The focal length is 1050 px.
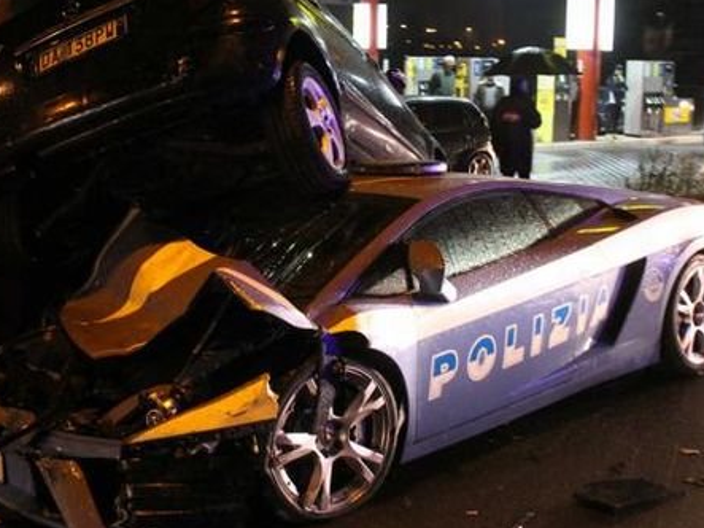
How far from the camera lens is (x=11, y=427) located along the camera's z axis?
12.1 ft

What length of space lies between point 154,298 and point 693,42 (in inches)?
1447

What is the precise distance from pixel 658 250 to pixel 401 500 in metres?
2.11

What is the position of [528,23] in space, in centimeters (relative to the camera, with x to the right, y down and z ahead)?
(648, -886, 3897)

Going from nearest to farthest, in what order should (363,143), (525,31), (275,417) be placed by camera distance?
(275,417) < (363,143) < (525,31)

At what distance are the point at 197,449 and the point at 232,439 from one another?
129 mm

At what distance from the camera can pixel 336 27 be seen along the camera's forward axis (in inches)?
264

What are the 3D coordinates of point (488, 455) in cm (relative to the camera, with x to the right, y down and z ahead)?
(61, 86, 477)

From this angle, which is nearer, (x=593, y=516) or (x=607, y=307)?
(x=593, y=516)

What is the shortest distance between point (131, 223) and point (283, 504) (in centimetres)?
172

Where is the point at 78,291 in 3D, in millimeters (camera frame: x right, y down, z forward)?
(-1232, 126, 4708)

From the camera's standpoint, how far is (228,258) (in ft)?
14.3

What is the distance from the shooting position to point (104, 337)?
402 centimetres

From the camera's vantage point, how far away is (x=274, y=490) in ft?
12.4

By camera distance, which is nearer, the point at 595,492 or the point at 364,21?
the point at 595,492

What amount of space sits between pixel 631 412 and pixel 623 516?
1.26 metres

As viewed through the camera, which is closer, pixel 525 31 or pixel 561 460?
pixel 561 460

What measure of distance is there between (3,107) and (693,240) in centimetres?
365

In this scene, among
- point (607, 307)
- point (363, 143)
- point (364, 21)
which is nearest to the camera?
point (607, 307)

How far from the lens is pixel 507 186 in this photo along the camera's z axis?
5082 millimetres

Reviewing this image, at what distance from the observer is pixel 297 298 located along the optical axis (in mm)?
4154

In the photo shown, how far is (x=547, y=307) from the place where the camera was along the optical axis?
15.9ft

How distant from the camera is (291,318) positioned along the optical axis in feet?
12.2
